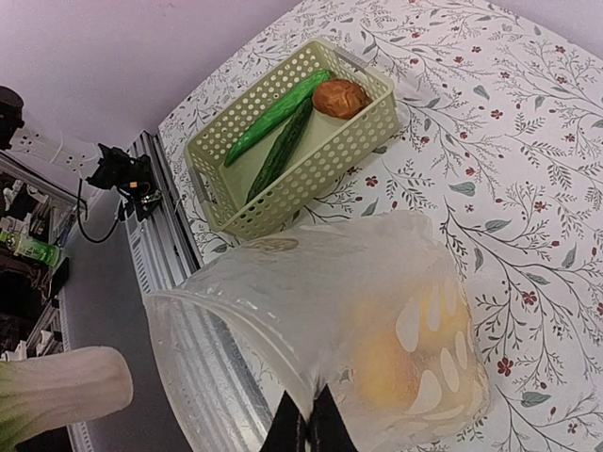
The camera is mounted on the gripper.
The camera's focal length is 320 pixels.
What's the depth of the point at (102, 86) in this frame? Looks like 653 millimetres.
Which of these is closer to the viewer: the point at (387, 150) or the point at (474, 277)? The point at (474, 277) is in front.
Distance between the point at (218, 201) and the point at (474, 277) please ~355 millimetres
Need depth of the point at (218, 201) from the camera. Roughly 460 millimetres.
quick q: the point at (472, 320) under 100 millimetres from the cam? No
